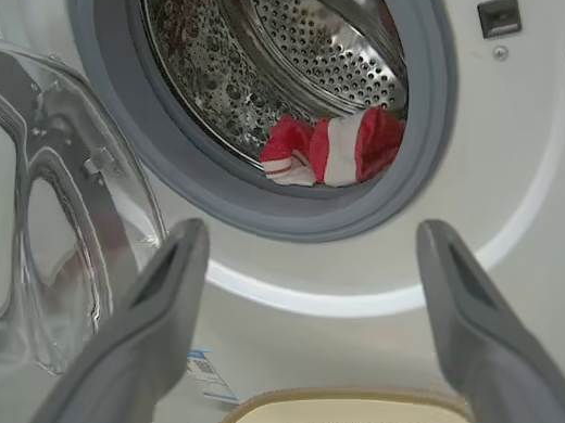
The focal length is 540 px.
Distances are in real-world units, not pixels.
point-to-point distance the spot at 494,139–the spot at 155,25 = 34.2 cm
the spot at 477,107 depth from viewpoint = 33.2 cm
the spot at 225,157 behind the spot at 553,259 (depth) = 18.2 cm
